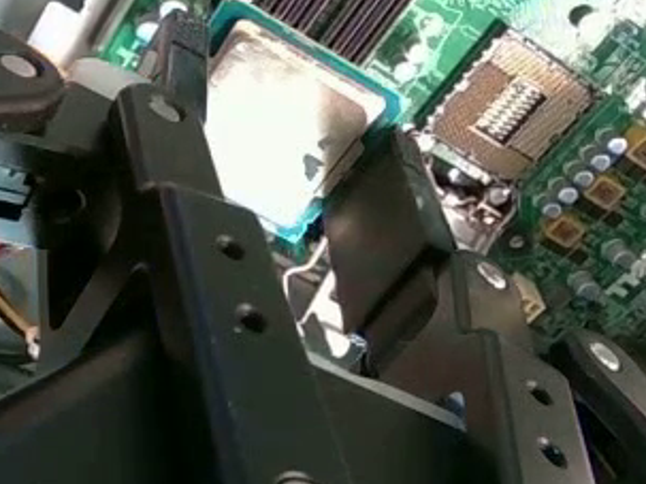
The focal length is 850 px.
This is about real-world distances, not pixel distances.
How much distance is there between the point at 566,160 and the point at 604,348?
167 millimetres

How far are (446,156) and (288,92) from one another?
142mm

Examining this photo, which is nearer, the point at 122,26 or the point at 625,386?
the point at 625,386

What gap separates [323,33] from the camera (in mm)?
249

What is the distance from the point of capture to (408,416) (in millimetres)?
96

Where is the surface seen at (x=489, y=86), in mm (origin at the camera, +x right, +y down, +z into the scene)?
(51, -49, 266)

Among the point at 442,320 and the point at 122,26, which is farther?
the point at 122,26

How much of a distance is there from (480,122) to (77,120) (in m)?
0.185

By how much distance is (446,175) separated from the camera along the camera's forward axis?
0.934 feet

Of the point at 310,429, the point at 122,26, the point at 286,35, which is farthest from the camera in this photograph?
the point at 122,26

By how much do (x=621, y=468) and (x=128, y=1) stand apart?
19.0cm

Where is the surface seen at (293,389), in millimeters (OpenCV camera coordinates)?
(-3, 13, 77)

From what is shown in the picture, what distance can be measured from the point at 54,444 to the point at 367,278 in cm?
8.0

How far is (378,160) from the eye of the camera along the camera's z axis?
0.501ft

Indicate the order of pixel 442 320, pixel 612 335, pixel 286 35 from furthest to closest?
pixel 612 335
pixel 286 35
pixel 442 320

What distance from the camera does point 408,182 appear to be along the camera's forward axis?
0.143 metres

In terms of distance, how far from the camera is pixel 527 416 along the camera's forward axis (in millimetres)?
96

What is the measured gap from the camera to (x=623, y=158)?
287mm

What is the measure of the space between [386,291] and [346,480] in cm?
6.5

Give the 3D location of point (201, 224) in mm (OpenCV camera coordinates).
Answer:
(-13, -2, 89)

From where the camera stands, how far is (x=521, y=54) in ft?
0.855

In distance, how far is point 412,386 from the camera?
0.115m

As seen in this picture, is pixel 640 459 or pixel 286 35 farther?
pixel 286 35
